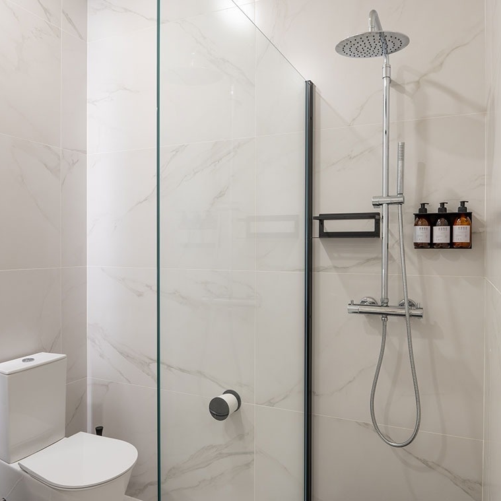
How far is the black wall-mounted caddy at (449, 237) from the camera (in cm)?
147.8
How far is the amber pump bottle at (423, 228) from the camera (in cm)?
148.1
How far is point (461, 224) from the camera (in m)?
1.432
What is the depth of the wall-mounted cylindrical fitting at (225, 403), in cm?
104.6
